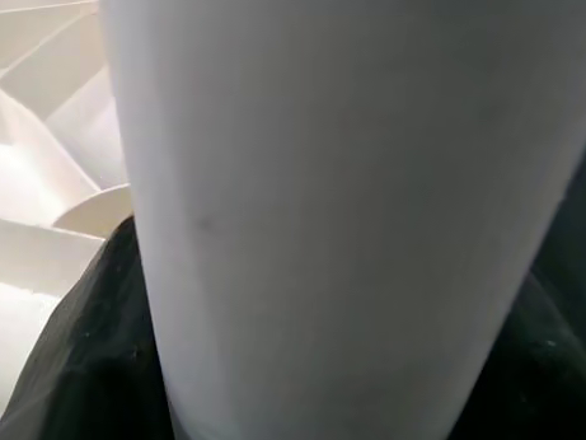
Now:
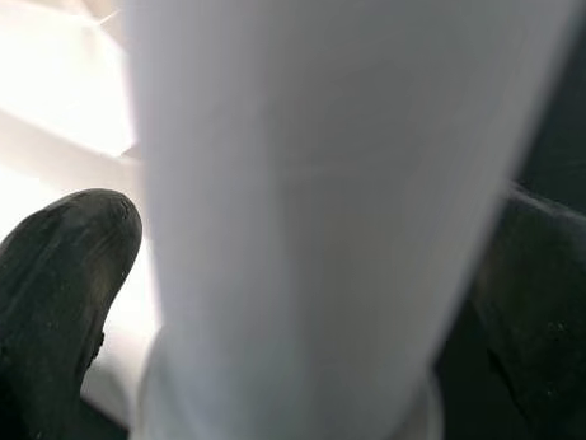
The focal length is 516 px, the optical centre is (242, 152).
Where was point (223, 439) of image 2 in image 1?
out of view
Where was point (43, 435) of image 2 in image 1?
on the gripper
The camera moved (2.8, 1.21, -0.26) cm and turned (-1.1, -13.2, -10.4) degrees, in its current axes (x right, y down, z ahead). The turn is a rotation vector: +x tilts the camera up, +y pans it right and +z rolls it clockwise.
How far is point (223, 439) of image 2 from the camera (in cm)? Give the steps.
Same point in image 1: out of view, so can't triangulate
Depth by eye ~ 8.0 cm
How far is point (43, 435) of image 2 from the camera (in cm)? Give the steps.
Same point in image 1: it moves with the camera, so can't triangulate
Depth by eye ~ 6.3 cm
